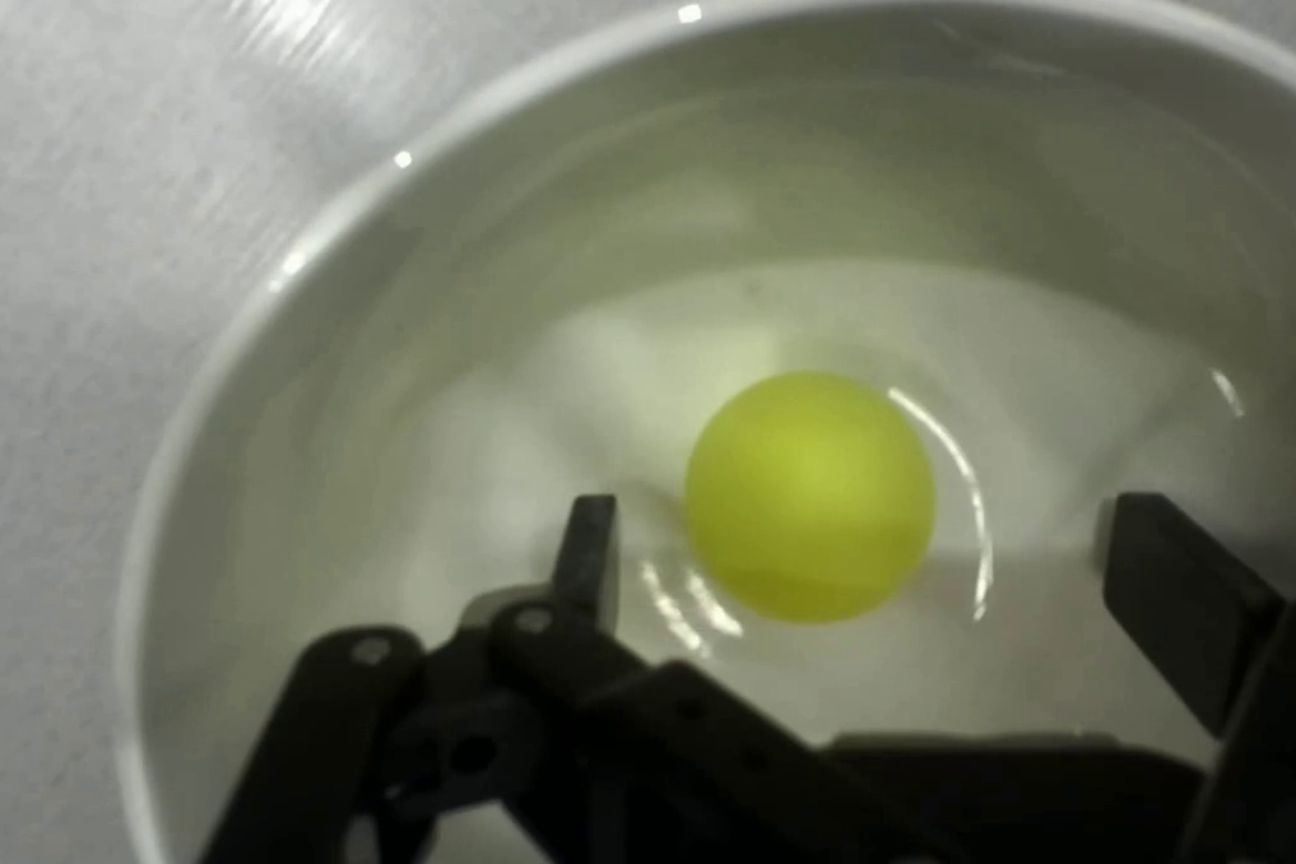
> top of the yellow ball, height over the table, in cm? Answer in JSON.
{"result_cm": 3.9}
